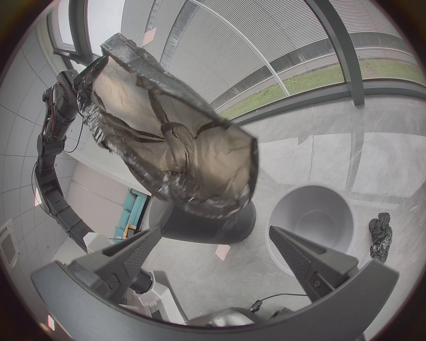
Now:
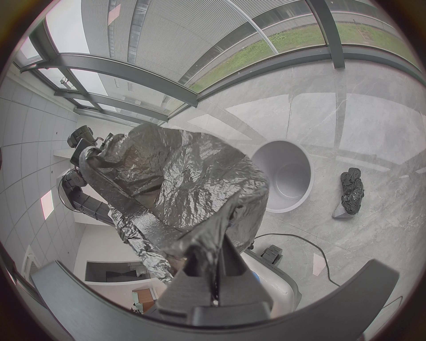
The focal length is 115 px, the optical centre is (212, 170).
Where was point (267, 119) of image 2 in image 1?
[287, 160]
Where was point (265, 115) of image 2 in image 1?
[285, 155]
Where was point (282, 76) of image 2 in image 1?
[302, 115]
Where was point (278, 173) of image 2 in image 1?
[299, 223]
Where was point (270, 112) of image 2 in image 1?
[290, 152]
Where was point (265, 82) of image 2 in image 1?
[284, 121]
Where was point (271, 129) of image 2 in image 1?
[291, 171]
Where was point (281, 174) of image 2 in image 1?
[303, 224]
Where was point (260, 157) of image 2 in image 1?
[286, 205]
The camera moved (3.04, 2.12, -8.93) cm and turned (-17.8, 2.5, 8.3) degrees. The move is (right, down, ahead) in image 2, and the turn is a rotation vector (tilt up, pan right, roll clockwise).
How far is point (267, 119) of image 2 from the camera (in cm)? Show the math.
In image 1: (287, 160)
Lens distortion: too large to triangulate
Depth by eye: about 60.8 cm
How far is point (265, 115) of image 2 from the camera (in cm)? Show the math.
In image 1: (285, 155)
Lens distortion: too large to triangulate
Depth by eye: about 62.1 cm
